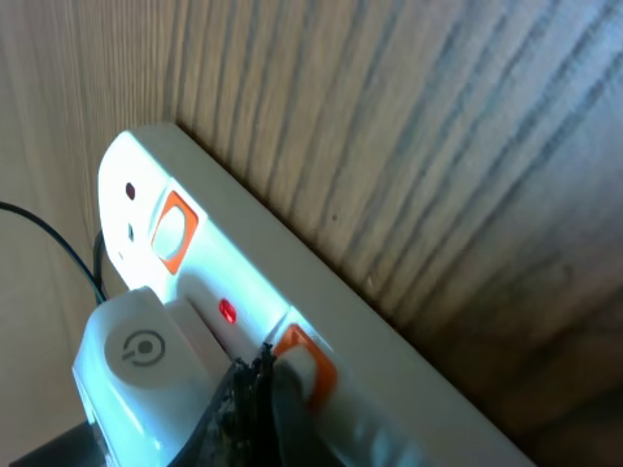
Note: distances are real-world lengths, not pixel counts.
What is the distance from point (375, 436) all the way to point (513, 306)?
0.036 metres

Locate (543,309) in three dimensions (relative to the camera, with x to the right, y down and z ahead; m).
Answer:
(0.040, 0.013, 0.077)

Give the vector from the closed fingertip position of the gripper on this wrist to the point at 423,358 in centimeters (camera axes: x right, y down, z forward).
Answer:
(3.5, -0.7, 0.2)

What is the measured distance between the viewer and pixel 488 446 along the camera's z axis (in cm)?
8.5

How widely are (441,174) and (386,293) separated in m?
0.032

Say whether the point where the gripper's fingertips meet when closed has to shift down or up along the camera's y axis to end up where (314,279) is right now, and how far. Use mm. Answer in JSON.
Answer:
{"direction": "up", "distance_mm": 23}

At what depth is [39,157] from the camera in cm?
32.6

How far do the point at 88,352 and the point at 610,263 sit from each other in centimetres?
10.5

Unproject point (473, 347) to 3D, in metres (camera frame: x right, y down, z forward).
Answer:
(0.032, 0.023, 0.089)

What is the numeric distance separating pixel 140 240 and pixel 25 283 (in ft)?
1.482

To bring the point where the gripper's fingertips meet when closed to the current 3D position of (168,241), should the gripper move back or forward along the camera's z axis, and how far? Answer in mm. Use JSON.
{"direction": "forward", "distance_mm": 29}

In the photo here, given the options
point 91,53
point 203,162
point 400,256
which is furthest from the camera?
point 91,53

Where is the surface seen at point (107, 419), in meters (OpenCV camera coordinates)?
(-0.046, 0.042, 0.090)

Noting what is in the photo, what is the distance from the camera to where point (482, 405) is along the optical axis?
0.302 ft

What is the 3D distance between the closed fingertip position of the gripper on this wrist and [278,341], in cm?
1.0

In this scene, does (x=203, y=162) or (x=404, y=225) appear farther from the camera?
(x=203, y=162)

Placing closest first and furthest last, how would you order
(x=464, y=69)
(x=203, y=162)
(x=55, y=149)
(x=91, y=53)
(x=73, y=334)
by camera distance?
(x=464, y=69) < (x=203, y=162) < (x=91, y=53) < (x=55, y=149) < (x=73, y=334)

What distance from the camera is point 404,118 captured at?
0.084m

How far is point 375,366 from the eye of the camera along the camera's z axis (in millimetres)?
90

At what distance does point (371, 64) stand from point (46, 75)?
248 millimetres

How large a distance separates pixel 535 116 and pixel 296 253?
0.061 metres

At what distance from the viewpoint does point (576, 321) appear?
0.074 metres

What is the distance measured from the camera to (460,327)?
9.0 centimetres

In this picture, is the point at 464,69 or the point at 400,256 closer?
the point at 464,69

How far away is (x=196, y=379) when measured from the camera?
0.304 feet

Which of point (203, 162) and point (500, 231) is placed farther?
point (203, 162)

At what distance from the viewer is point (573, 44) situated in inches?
2.44
